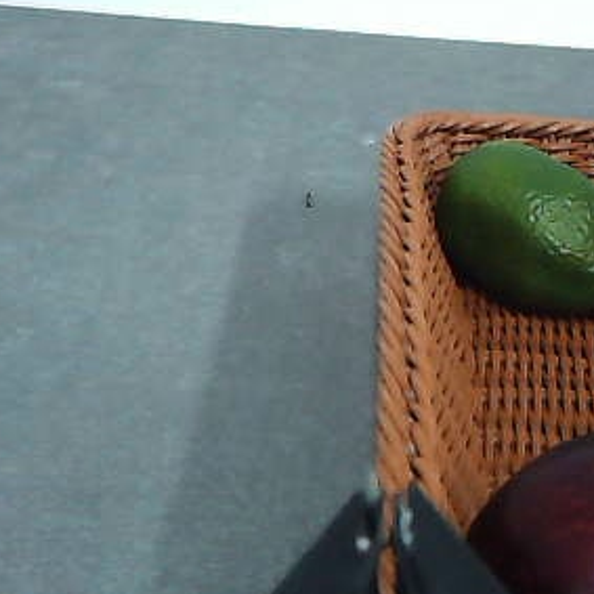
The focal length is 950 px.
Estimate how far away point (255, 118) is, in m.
0.558
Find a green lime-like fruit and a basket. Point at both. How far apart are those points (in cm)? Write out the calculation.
Green lime-like fruit: at (529, 227), depth ≈ 35.0 cm
Basket: at (483, 383), depth ≈ 33.4 cm
Gap in the image plane ≈ 5.9 cm
Depth gap = 35.0 − 33.4 = 1.6 cm
Total distance = √(gap in the image plane² + depth gap²) = √(5.9² + 1.6²) = 6.1 cm
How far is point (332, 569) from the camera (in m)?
0.102
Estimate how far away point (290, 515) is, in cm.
29.0
